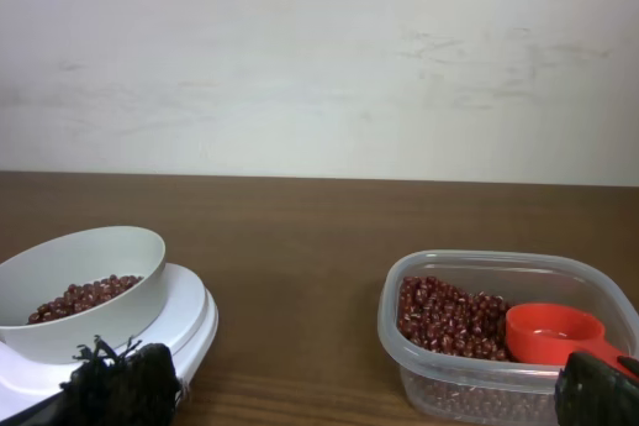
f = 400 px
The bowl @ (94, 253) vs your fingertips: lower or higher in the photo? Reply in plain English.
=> The bowl @ (94, 253) is higher in the photo.
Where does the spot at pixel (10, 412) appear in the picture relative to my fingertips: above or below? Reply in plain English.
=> In the picture, the spot at pixel (10, 412) is below the fingertips.
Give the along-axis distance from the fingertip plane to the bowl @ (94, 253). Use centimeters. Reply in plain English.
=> Looking down the gripper's axis, the fingertips are behind the bowl @ (94, 253) by 22.1 centimeters.
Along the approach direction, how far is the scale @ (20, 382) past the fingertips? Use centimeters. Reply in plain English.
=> To be level with the scale @ (20, 382), the gripper must still advance 11.7 centimeters.
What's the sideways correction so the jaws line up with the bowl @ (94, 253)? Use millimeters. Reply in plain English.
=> Compared with the fingertips, the bowl @ (94, 253) sits off to the side by 236 millimeters left.
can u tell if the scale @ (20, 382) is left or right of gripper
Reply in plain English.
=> Relative to the end effector, the scale @ (20, 382) falls on the left.
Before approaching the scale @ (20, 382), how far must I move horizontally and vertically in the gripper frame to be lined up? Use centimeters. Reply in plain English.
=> The alignment correction needed for the scale @ (20, 382) in the gripper frame is 22.8 centimeters left and 13.0 centimeters down.
